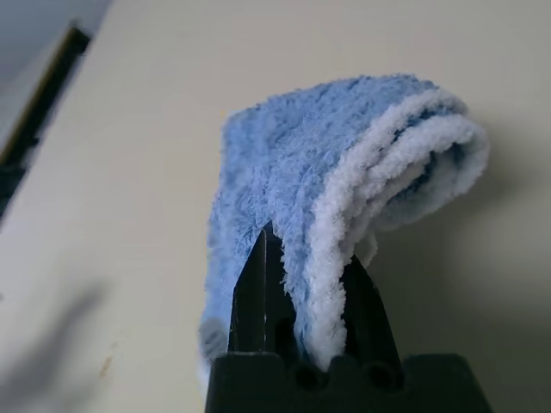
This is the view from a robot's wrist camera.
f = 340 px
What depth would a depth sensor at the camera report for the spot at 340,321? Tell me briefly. Its depth is about 7.5 cm.
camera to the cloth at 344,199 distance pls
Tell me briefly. Depth: 8.2 cm.
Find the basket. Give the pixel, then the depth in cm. I'd need a view that shows the basket, and this one doesn't.
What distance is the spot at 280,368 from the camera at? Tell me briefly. About 5.8 cm from the camera.
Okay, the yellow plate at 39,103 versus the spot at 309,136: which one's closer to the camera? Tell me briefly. I can't find the yellow plate in this picture.
